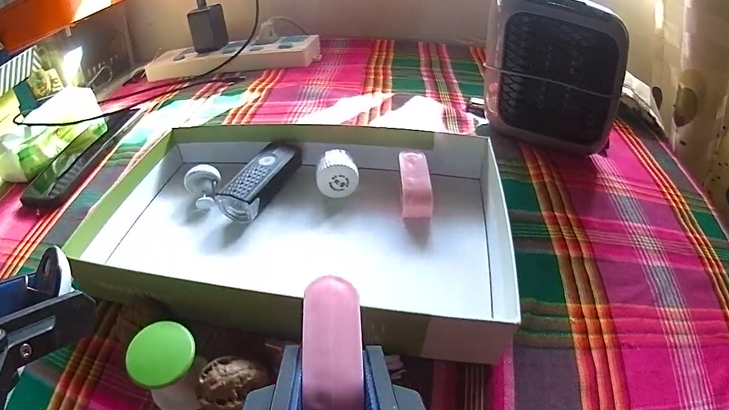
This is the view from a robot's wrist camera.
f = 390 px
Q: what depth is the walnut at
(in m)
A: 0.142m
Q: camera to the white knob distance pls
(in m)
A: 0.250m
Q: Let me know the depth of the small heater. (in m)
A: 0.227m
